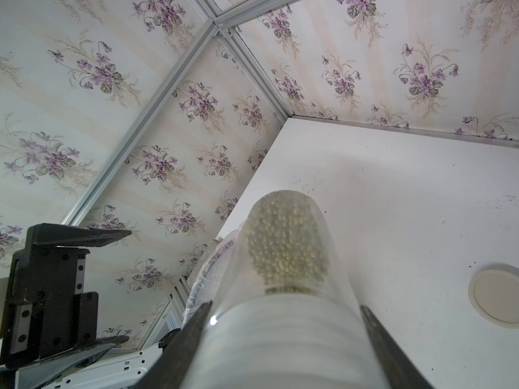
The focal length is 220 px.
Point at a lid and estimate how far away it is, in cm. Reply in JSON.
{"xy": [502, 297], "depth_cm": 35.2}
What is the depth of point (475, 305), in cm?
36.6
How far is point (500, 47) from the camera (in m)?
0.369
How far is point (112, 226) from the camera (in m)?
0.637
